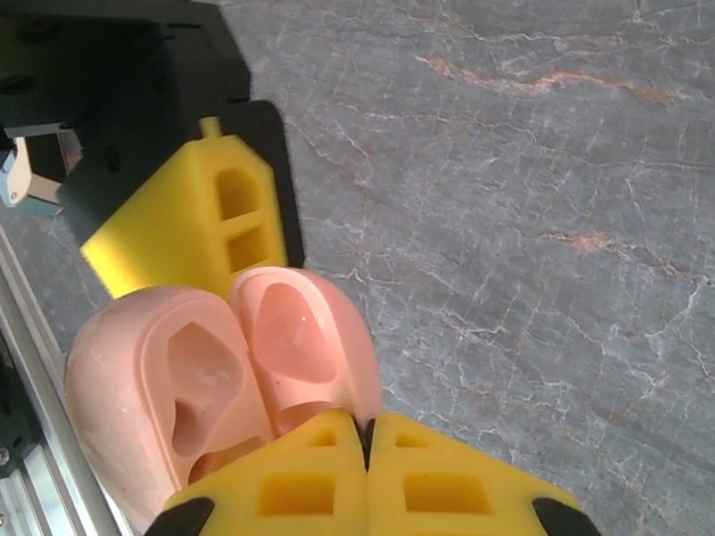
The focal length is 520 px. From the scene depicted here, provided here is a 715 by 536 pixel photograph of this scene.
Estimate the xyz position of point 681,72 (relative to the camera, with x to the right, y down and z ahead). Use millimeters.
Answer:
(196, -118, 300)

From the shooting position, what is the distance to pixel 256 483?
70mm

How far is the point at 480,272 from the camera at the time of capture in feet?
1.07

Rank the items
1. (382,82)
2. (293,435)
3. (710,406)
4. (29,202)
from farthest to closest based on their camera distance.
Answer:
(29,202) > (382,82) > (710,406) > (293,435)

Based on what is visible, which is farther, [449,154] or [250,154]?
[449,154]

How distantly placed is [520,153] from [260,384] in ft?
0.93

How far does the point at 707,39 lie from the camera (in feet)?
0.98

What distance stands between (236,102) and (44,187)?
0.46 metres

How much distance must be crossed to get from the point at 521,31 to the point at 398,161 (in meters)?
0.12

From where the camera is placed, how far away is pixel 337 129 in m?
0.39

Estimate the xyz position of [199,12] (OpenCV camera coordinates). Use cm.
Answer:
(-3.1, -4.9, 9.9)

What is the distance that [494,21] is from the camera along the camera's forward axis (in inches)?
14.09

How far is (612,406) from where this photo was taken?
281 millimetres

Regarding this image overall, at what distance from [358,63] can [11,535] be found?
47.3cm

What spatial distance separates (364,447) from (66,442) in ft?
1.46

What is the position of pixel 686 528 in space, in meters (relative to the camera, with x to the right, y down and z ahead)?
(0.164, 0.130, 0.257)

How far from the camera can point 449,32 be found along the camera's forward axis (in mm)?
371

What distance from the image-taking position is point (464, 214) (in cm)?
33.8

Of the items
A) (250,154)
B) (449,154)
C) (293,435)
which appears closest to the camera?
(293,435)

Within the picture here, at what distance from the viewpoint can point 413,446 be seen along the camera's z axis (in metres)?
0.08

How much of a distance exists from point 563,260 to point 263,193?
0.804 feet

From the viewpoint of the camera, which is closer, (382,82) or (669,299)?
(669,299)

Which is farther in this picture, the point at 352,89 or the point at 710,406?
the point at 352,89
